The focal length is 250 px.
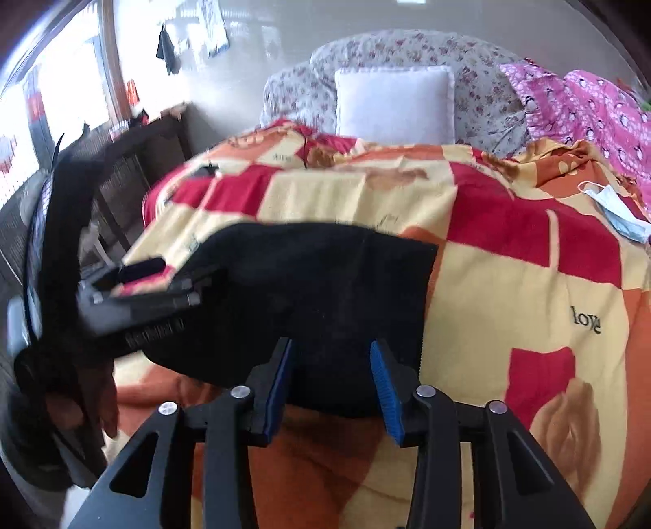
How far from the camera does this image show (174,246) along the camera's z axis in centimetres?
32.4

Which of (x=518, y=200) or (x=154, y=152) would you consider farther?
(x=154, y=152)

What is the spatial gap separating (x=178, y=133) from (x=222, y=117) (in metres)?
0.421

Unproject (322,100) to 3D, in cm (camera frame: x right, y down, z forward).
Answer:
(-3.1, -66.2, 75.6)

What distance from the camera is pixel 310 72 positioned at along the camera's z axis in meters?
0.737

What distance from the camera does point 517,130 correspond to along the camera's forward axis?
53.3 centimetres

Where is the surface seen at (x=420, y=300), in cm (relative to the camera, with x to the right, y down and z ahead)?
(5.8, 1.4, 15.2)

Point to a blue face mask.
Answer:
[619, 212]

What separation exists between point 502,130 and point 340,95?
55.0cm

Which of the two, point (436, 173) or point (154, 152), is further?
point (154, 152)

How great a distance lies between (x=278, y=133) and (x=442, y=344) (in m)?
0.818

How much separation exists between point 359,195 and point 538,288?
8.39 inches

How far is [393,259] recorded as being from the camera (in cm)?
16.3

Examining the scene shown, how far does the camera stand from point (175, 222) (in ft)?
1.132

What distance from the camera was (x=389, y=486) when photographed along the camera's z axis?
0.111 meters

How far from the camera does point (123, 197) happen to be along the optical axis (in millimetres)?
1705

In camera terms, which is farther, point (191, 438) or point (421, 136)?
point (421, 136)

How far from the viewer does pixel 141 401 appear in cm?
15.8
